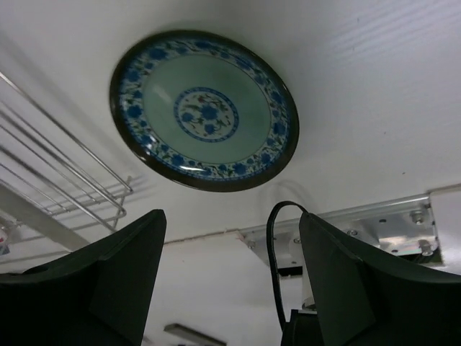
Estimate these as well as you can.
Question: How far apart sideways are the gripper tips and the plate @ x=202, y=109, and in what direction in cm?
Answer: My estimate is 2.3 centimetres left.

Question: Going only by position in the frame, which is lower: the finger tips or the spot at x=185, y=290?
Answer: The spot at x=185, y=290 is lower in the frame.

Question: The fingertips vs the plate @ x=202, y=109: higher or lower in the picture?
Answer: The fingertips are lower in the picture.

